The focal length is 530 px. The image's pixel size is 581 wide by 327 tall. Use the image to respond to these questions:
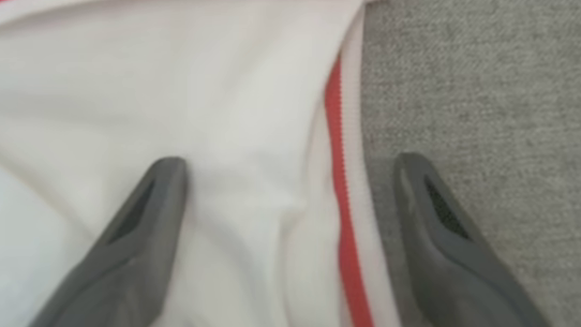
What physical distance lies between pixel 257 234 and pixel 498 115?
0.170 ft

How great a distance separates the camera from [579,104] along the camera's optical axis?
0.097m

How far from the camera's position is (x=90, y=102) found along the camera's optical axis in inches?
4.52

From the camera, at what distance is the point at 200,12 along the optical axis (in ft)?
0.365

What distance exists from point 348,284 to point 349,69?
4.4 centimetres

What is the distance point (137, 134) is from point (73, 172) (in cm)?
1.5

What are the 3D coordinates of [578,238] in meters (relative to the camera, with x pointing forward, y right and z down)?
(0.089, 0.051, 0.013)

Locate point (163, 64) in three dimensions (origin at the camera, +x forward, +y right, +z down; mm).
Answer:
(113, -27, -22)

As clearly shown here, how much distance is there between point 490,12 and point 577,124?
0.097 feet

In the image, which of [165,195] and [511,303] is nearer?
[511,303]

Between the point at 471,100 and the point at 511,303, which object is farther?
the point at 471,100

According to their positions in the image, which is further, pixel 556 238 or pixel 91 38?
pixel 91 38

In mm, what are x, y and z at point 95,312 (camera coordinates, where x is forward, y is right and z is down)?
(74, -27, 21)

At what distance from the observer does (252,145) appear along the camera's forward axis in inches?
4.14

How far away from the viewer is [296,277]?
0.310ft

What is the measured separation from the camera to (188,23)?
0.367 ft

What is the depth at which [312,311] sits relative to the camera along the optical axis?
0.305 ft

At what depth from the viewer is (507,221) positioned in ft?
0.302

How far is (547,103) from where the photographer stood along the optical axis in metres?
0.098

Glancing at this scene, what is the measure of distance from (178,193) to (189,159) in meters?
0.010

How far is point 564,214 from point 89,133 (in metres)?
0.097
